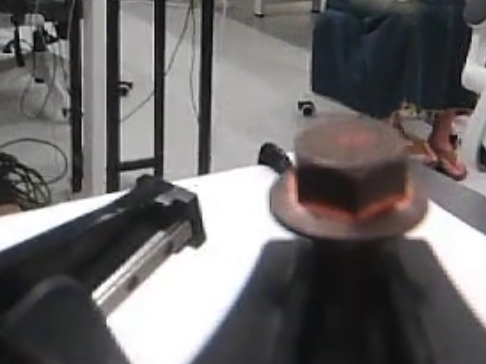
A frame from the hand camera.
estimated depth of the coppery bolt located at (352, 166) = 0.11 m
